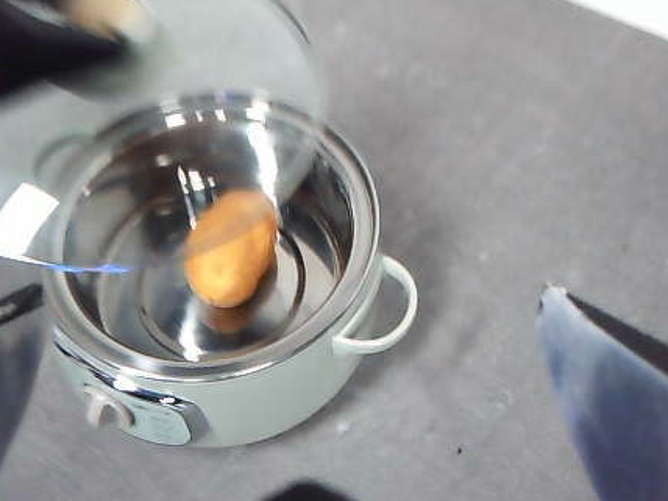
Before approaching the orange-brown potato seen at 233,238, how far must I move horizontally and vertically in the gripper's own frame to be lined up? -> 0.045 m left, 0.162 m down
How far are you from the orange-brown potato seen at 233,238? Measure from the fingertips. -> 0.383 m
